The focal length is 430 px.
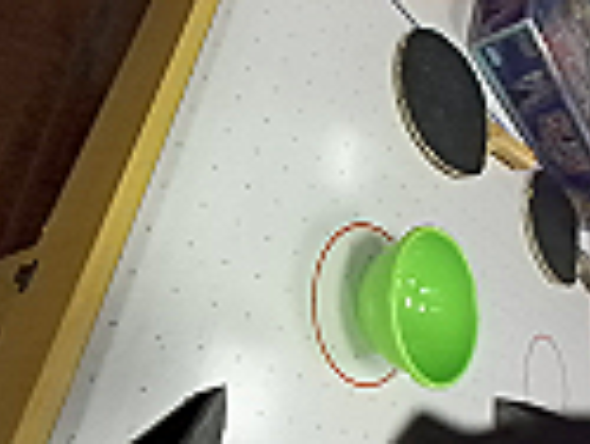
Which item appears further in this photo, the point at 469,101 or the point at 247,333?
the point at 469,101

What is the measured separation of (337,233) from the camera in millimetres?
326

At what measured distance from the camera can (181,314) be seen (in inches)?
9.26

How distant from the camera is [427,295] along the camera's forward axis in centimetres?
35.5

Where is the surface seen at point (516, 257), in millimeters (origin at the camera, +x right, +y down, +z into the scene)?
(275, 44, 540)

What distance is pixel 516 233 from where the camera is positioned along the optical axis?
0.549m

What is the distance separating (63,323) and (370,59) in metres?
0.335

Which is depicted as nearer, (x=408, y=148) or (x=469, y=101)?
(x=408, y=148)

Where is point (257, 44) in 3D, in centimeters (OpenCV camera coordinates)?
(-2.7, -12.6, 30.3)

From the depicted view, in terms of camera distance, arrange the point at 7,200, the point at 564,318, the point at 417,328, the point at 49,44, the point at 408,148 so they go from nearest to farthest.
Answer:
1. the point at 417,328
2. the point at 408,148
3. the point at 564,318
4. the point at 7,200
5. the point at 49,44

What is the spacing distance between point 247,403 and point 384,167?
0.229 metres

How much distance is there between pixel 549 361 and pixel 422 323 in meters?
0.325

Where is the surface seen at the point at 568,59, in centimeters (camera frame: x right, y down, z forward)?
(34.9, -20.8, 55.7)

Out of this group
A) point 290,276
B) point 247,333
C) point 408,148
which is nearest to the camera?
point 247,333

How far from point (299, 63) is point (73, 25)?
2.979 feet

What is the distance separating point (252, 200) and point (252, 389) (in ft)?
0.385

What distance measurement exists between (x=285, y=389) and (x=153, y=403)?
0.291ft

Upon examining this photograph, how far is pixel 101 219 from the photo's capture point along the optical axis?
0.649 feet

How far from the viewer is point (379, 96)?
1.299ft

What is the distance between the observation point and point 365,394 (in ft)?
1.066

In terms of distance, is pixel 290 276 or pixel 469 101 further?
pixel 469 101

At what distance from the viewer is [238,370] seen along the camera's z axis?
25.4 cm

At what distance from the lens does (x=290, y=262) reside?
293 millimetres
